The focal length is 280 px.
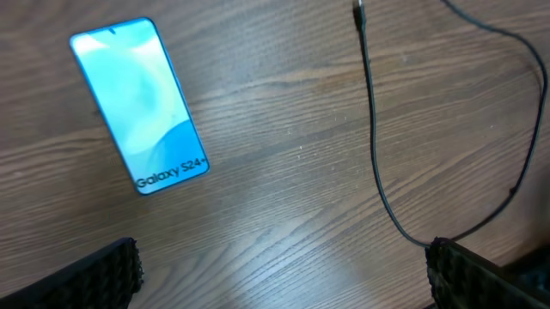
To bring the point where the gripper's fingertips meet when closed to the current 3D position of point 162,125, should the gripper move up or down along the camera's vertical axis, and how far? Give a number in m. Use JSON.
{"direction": "up", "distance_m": 0.062}

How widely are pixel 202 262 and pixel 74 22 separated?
26.3 centimetres

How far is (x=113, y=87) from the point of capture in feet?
0.83

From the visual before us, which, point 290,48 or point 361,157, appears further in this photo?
point 361,157

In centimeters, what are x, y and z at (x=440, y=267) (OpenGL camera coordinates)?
(5.3, -3.7, -9.0)

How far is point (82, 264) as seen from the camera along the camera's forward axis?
2.63 inches

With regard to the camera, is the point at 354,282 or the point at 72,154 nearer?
the point at 72,154

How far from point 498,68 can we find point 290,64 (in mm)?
300

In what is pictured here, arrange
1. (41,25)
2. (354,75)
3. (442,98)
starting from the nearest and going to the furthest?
1. (41,25)
2. (354,75)
3. (442,98)

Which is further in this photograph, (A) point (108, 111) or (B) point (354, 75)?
(B) point (354, 75)

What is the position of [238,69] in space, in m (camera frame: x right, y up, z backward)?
(-0.039, 0.088, -0.290)

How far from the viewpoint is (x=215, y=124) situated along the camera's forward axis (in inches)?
11.46

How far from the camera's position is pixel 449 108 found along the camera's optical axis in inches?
14.44

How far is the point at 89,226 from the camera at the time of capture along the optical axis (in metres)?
0.27

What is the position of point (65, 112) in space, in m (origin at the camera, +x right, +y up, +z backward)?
(-0.193, 0.039, -0.254)

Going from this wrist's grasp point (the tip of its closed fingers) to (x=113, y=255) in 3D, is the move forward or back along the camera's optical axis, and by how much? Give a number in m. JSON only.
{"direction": "back", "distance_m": 0.022}

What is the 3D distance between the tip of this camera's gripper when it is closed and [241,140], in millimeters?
214

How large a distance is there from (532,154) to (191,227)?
50.1 centimetres

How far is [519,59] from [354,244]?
348 mm

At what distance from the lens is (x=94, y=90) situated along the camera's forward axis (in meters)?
0.25

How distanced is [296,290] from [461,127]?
1.009ft

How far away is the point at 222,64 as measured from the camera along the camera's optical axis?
0.934 ft

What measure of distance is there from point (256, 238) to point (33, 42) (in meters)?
0.28

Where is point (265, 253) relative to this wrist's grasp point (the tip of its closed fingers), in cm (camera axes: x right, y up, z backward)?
(-1.1, -8.1, -23.0)

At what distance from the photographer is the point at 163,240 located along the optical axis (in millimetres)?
292

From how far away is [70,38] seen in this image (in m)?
0.25

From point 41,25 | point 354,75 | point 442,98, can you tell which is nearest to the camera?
point 41,25
